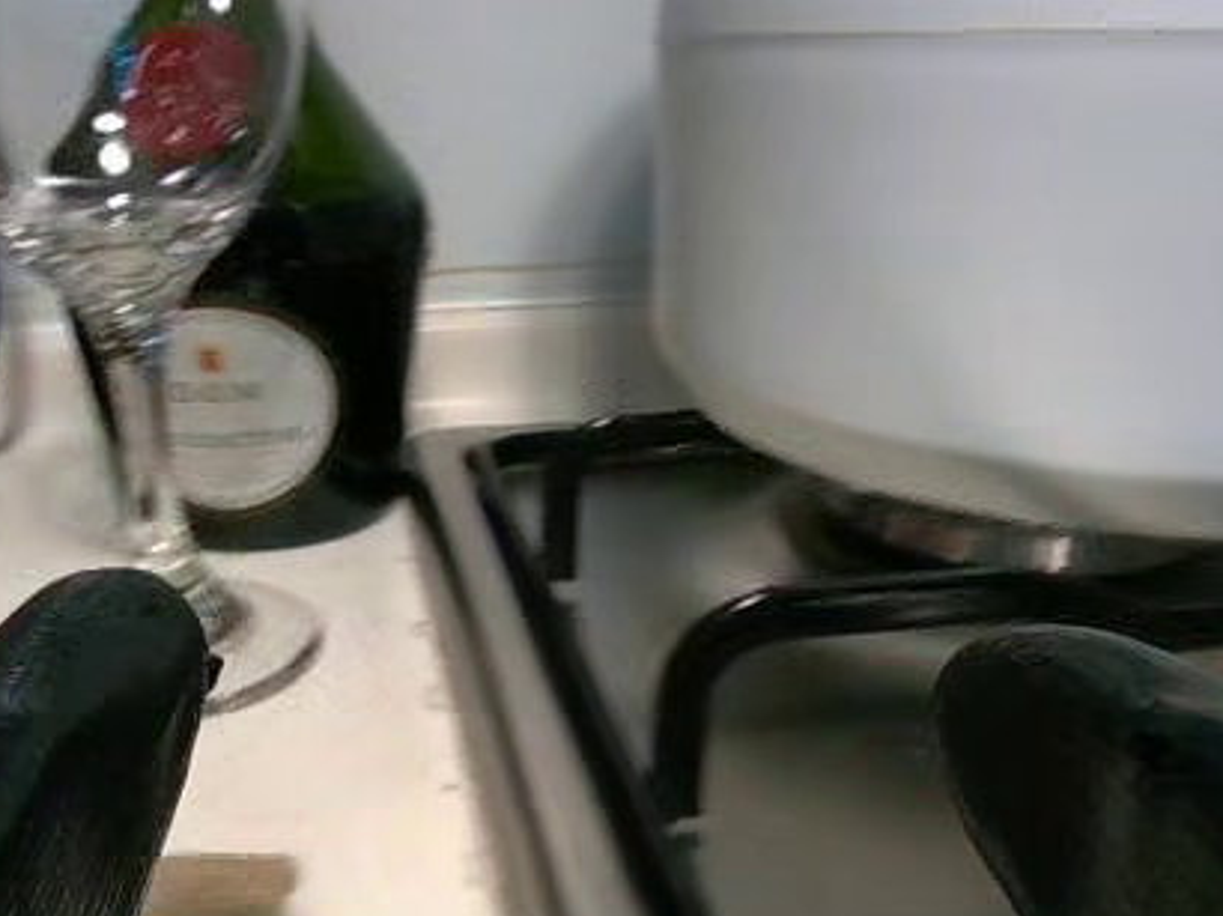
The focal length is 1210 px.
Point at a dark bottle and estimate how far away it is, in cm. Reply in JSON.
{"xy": [296, 323], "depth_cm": 28.8}
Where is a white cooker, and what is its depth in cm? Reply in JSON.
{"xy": [1054, 150], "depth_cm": 17.7}
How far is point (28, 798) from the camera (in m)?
0.07
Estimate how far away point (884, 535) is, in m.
0.27
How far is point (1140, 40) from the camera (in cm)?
16.7
